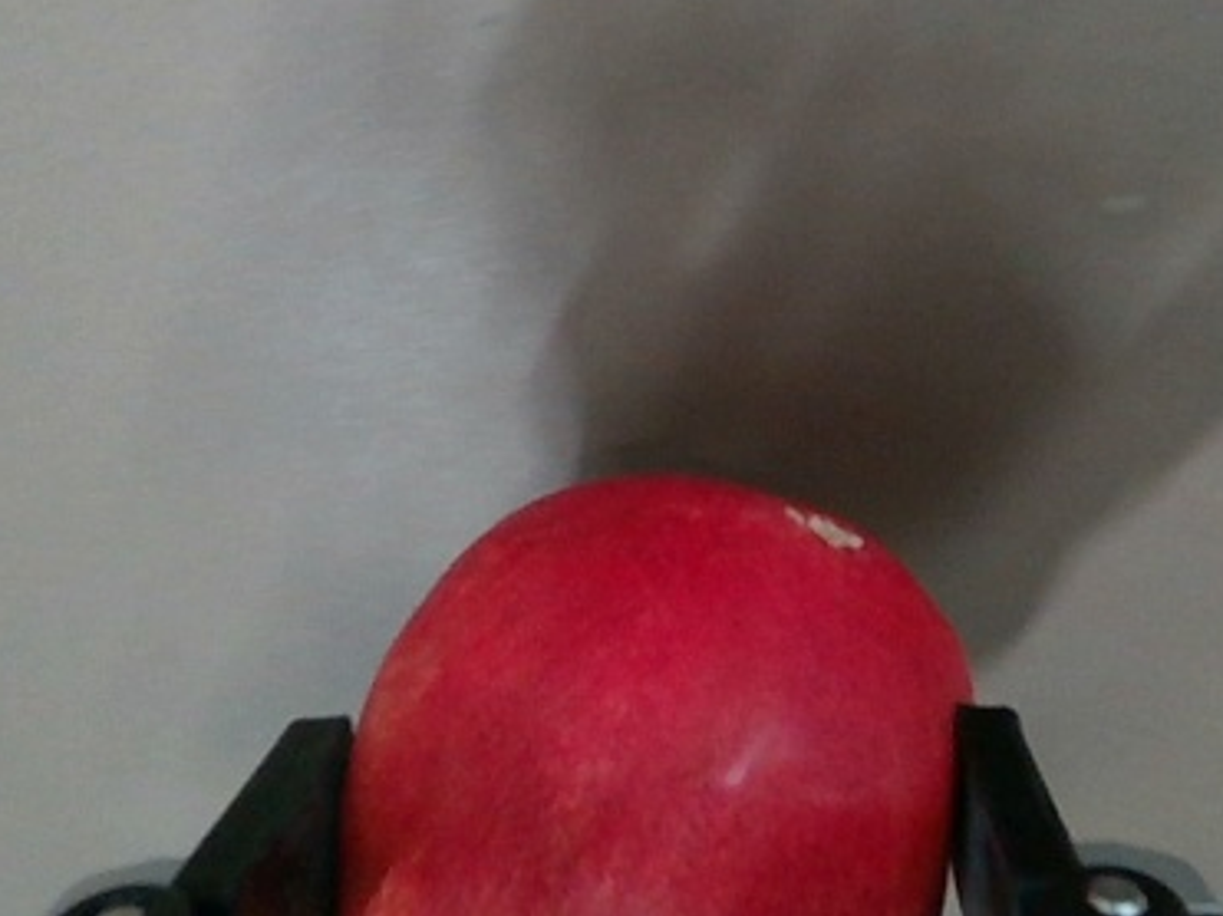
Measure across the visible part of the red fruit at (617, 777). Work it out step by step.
True size ≈ 6.3 cm
Opposite edges: (351, 777), (951, 777)
Apparent size = 951 - 351 = 600 px
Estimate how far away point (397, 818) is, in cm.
12.9
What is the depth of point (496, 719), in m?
0.126
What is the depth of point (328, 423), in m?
0.187
